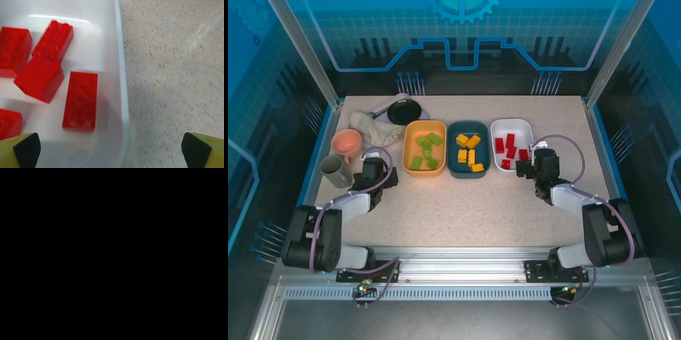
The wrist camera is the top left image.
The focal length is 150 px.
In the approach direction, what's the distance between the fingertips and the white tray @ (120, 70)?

2.1 inches

